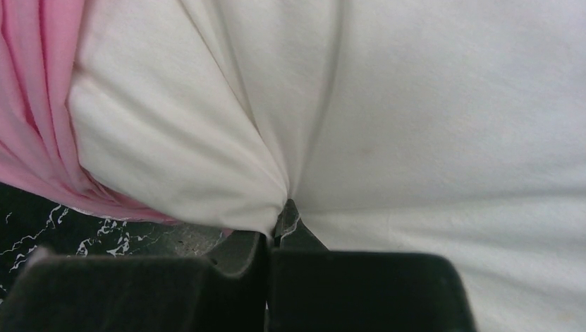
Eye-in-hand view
Pixel (260, 212) lies at roughly 11.3cm from the camera.
For pixel (144, 251) versus pixel (105, 73), closer to the camera is pixel (105, 73).
From the viewpoint of this photo, pixel (111, 42) is 11.5cm away.
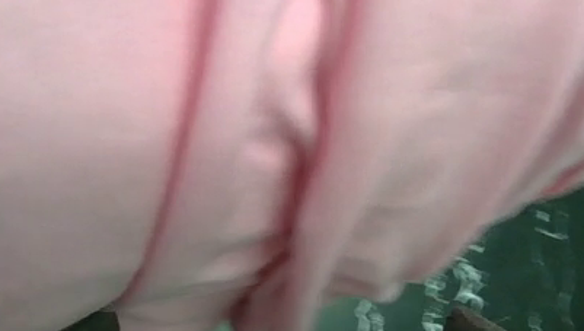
Pixel (501, 296) lies at roughly 32.5cm from the camera.
For pixel (91, 40) versus pixel (361, 306), closer to the camera is pixel (91, 40).
From the viewpoint of this photo, pixel (76, 88) is 9.7cm away.
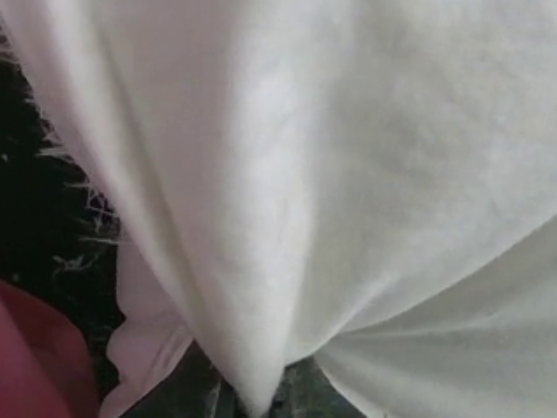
Pixel (104, 108) lies at roughly 12.2cm from the camera.
For pixel (519, 55) versus pixel (265, 357), closer to the camera is pixel (265, 357).
From the viewpoint of this photo, pixel (185, 196) is 12.2cm away.
